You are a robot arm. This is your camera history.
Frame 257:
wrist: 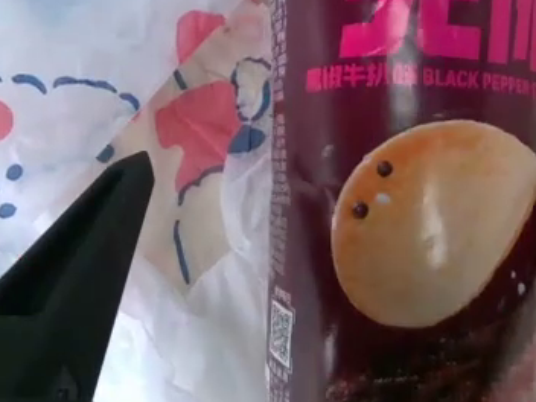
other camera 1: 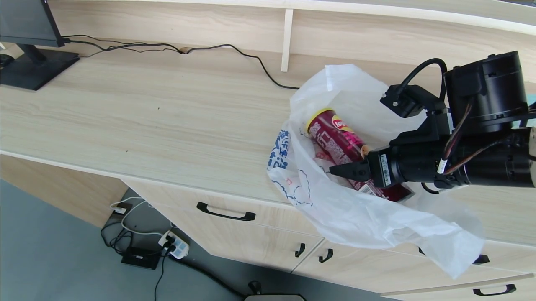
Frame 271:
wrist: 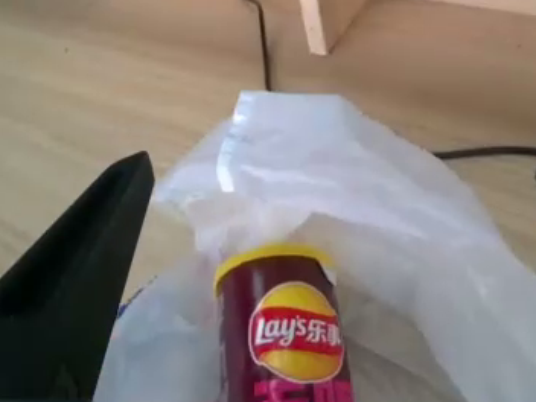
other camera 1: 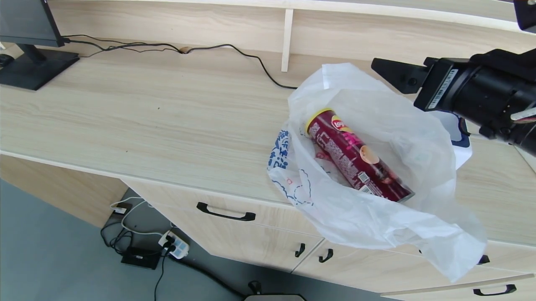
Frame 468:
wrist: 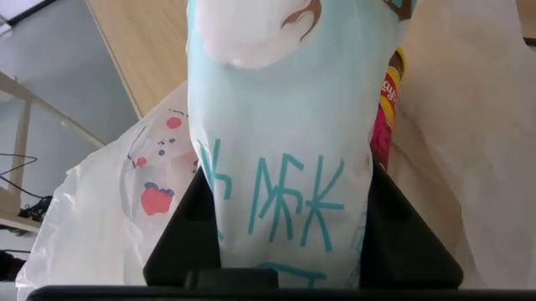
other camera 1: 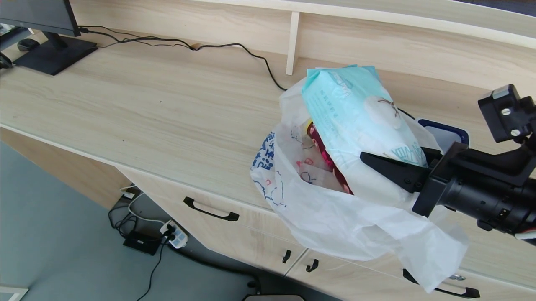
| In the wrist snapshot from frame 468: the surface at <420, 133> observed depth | 202 millimeters |
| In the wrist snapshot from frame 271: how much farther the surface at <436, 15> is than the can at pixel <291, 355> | 253 millimeters |
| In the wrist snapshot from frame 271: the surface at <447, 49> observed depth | 437 millimeters |
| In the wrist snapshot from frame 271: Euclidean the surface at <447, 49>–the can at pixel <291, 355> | 339 millimeters |
